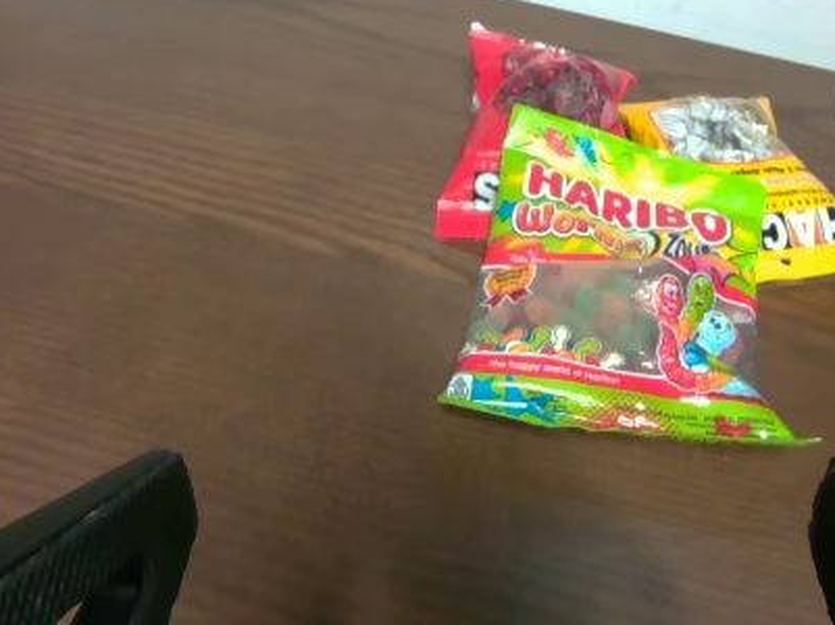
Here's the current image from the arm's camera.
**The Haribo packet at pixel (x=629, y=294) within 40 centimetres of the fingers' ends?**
yes

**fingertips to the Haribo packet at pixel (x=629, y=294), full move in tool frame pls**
5.9 centimetres to the right, 7.8 centimetres down and 19.2 centimetres forward

